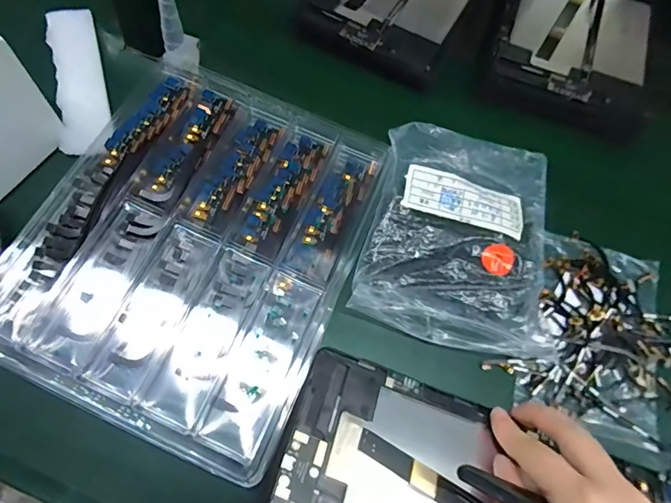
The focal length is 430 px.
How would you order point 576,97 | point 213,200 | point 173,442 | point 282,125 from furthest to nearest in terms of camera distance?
point 576,97 > point 282,125 > point 213,200 > point 173,442

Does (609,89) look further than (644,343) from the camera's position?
Yes

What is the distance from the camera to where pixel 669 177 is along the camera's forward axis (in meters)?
0.41

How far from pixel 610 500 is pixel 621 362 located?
0.15 metres

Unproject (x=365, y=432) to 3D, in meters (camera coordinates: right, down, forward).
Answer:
(0.017, 0.111, 0.268)

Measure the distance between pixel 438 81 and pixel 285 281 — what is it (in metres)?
0.24

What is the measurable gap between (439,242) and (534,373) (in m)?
0.12

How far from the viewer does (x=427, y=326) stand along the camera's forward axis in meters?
0.33

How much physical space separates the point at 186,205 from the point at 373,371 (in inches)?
7.12

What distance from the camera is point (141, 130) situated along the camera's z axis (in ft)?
1.09

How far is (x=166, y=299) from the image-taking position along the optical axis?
0.945 ft

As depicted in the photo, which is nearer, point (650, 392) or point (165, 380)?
point (165, 380)

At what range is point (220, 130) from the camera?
35.0cm

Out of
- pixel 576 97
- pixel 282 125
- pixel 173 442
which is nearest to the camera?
pixel 173 442

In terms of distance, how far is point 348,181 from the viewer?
0.36m

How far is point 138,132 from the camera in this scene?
0.33 meters

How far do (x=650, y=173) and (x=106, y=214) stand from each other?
46.3 centimetres

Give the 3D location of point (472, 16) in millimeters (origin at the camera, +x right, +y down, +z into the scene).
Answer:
(135, -235, 447)

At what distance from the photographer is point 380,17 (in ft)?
1.40

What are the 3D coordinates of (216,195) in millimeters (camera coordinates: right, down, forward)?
(-94, -43, 329)

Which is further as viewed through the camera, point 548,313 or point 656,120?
point 656,120

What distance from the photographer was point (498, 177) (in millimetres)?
373

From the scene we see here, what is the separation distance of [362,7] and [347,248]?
0.842ft
